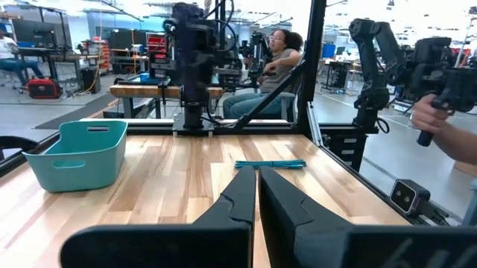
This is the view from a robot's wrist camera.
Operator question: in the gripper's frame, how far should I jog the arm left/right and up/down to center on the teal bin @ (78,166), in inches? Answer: left by 11.3in / down by 5.3in
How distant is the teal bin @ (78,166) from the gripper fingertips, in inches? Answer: approximately 16.4in
